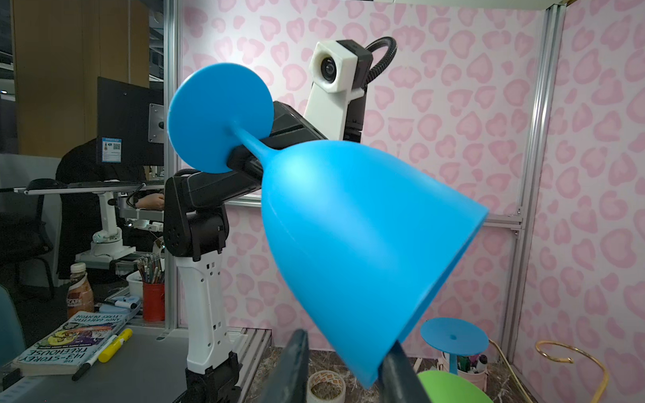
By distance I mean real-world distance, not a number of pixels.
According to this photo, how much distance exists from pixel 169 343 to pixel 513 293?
100.0cm

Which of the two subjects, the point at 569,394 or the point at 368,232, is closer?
the point at 368,232

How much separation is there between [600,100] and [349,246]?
0.801 metres

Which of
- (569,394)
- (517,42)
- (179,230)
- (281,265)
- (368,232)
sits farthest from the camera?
(517,42)

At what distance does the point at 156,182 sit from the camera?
0.988m

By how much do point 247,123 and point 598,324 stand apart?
2.545 feet

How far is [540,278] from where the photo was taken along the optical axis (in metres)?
0.691

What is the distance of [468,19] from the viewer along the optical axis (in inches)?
27.57

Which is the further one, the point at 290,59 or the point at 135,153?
the point at 135,153

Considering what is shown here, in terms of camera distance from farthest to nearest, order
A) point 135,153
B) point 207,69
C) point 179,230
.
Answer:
point 135,153 > point 179,230 > point 207,69

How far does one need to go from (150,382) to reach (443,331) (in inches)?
26.98

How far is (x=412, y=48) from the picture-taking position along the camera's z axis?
2.381ft

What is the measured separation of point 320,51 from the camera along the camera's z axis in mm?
218

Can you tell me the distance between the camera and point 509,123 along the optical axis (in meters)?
0.724

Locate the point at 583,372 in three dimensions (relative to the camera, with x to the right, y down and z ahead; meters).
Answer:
(0.574, 0.350, 0.558)

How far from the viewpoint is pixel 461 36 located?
27.89 inches

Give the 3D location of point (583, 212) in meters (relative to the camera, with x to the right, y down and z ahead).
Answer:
(0.604, 0.024, 0.574)

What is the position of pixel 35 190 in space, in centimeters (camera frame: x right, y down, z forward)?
(-73.8, -2.9, 74.4)

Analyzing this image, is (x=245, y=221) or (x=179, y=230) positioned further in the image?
(x=245, y=221)

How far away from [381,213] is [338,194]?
18mm

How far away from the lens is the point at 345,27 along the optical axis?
0.734m

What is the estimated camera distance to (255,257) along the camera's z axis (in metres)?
0.848

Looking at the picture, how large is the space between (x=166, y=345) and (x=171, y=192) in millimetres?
528
